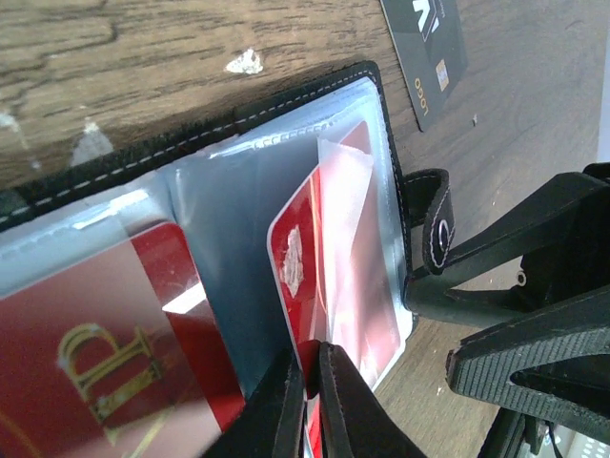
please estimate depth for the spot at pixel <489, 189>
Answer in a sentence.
The spot at pixel <489, 189> appears at a camera distance of 211mm.
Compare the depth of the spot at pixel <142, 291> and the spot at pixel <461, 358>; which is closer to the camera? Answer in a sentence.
Of the two, the spot at pixel <142, 291> and the spot at pixel <461, 358>, the one nearest the camera is the spot at pixel <142, 291>.
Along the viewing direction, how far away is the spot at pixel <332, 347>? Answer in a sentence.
Relative to the camera, the spot at pixel <332, 347> sits at a depth of 89mm.
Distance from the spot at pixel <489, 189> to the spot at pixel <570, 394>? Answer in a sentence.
The actual distance between the spot at pixel <570, 394> and the spot at pixel <489, 189> is close to 130mm.
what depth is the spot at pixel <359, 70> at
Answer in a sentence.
The distance between the lens and the spot at pixel <359, 70> is 112mm.
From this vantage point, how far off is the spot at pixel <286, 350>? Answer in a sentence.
From the viewpoint of this photo, the spot at pixel <286, 350> is 88mm away.
